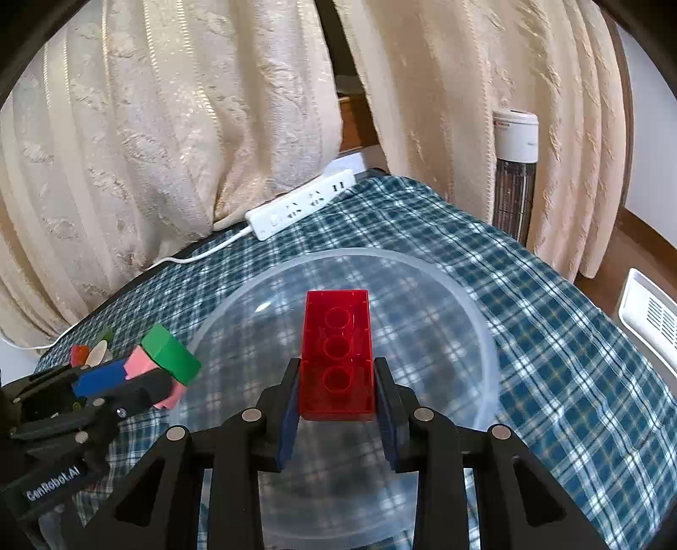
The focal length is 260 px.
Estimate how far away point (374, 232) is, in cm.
30.6
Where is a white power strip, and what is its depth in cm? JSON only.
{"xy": [303, 207], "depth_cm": 38.2}
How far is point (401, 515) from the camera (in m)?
0.102
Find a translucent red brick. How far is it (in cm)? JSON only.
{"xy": [337, 363], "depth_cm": 11.4}
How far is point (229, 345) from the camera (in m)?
0.227
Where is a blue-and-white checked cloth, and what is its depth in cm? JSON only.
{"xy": [550, 337], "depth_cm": 14.6}
